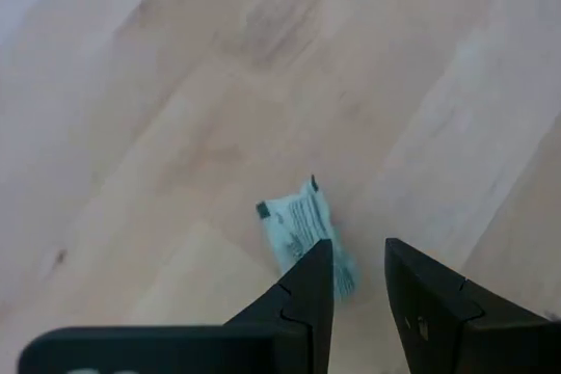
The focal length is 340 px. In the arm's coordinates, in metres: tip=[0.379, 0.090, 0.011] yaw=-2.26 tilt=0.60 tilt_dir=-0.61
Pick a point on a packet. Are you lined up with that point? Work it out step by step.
Packet: at (305, 234)
Spot straight below the gripper: (354, 252)
Error right in the image ≈ -0.017 m
Error up in the image ≈ 0.007 m
Image right, in the arm's axes = (cos(yaw), sin(yaw)) = (cos(-2.26), sin(-2.26)) = (-0.636, -0.772)
Image up, in the arm's axes = (-sin(yaw), cos(yaw)) = (0.772, -0.636)
Move = error right * image right + error up * image up = -0.017 * (-0.636, -0.772) + 0.007 * (0.772, -0.636) = (0.016, 0.009) m
Target = tip + move = (0.379, 0.090) + (0.016, 0.009) = (0.395, 0.099) m
Distance to move = sqrt(0.016^2 + 0.009^2) = 0.018 m
Lined up (within 0.02 m)? 0.018 < 0.02, so yes
